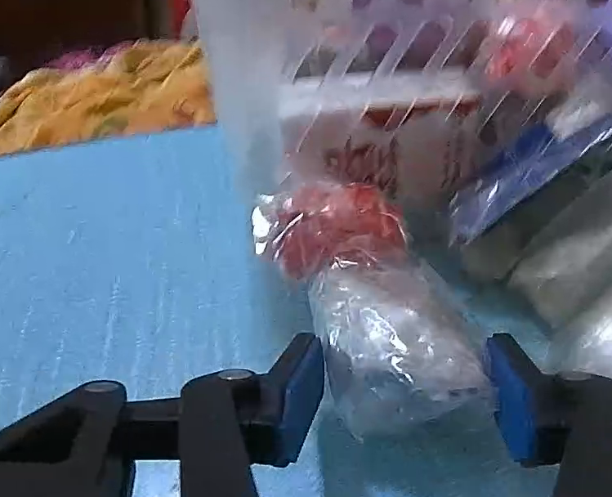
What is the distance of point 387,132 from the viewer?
8.16 inches

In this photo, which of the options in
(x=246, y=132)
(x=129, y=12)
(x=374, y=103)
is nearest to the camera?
(x=374, y=103)

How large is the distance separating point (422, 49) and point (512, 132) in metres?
0.046

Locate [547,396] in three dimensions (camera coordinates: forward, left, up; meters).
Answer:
(0.098, -0.041, -0.026)

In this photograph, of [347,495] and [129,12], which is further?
[129,12]

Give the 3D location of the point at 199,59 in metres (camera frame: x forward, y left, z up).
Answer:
(1.122, 0.211, 0.356)

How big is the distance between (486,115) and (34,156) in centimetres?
24.3

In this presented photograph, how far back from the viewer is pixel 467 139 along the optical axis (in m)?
0.210

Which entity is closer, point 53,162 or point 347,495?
point 347,495

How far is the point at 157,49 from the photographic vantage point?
120.2 cm

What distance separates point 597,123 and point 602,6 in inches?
1.64

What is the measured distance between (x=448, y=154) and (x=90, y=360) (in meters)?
0.143

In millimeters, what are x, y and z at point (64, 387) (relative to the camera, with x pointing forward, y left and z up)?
(179, 77, -44)

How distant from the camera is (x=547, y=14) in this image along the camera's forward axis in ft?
0.587

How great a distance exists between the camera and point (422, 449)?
0.156 meters

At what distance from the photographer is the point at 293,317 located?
20.4 cm

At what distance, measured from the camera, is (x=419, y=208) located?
0.232m

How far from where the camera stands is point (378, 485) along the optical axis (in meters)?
0.149

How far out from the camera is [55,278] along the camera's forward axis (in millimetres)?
225

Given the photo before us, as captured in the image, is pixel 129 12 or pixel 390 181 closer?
pixel 390 181

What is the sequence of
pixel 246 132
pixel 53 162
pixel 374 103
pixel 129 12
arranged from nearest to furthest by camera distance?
pixel 374 103, pixel 246 132, pixel 53 162, pixel 129 12

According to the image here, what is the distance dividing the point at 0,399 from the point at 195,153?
0.166m
